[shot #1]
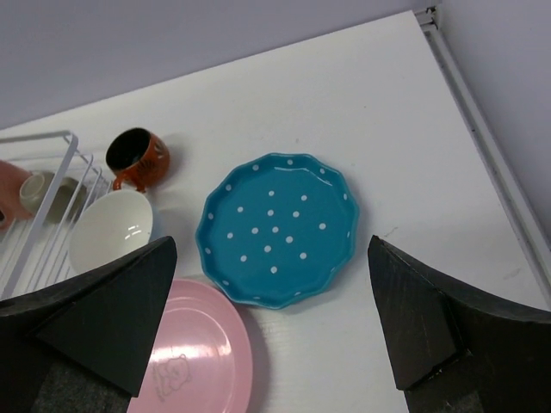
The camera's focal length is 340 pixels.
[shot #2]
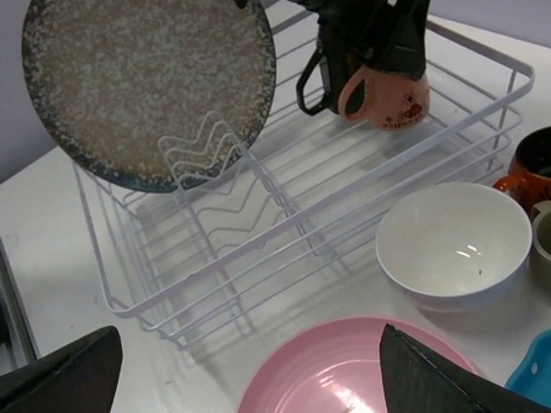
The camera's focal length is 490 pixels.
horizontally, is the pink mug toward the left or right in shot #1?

left

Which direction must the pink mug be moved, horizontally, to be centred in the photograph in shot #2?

left

